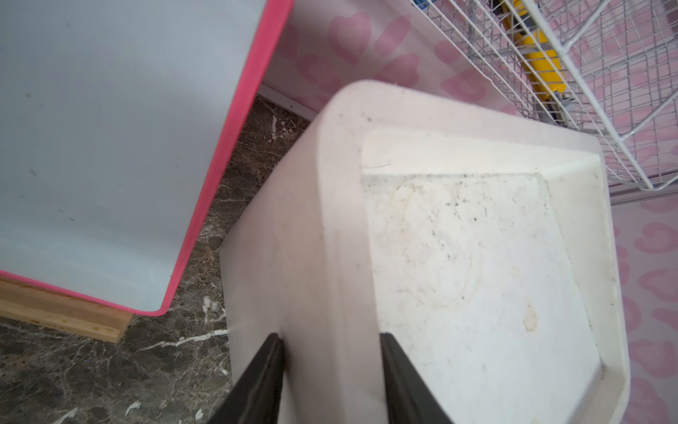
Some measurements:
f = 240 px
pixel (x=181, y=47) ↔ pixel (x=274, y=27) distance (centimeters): 2.8
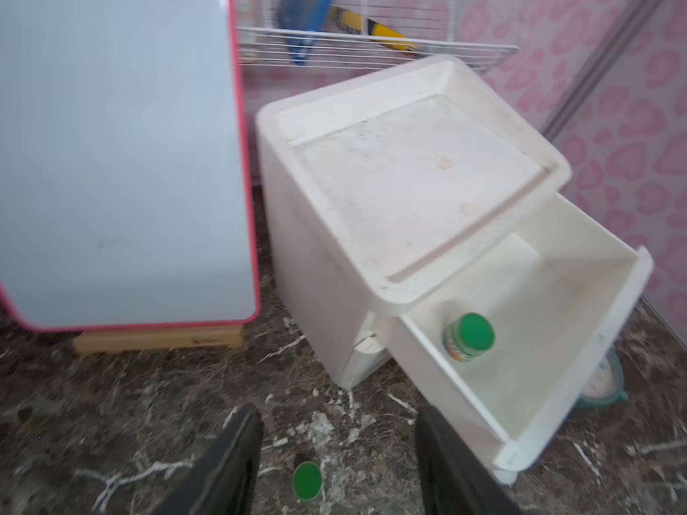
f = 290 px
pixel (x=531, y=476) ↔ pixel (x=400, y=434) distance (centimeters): 17.3
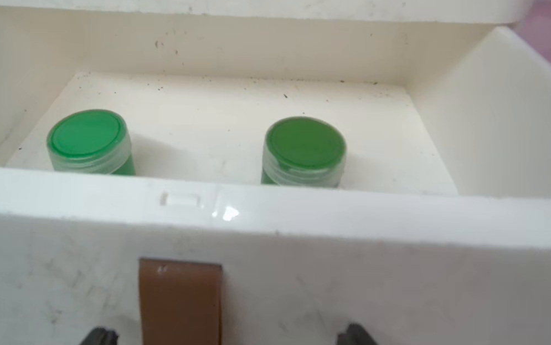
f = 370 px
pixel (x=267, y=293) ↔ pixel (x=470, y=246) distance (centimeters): 4.6
